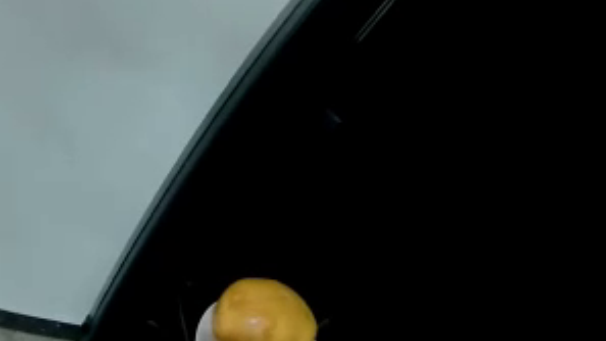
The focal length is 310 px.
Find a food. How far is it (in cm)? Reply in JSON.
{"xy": [258, 313], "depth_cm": 23.2}
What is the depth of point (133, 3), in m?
0.34
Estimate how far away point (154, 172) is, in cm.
50.1
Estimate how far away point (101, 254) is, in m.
0.57
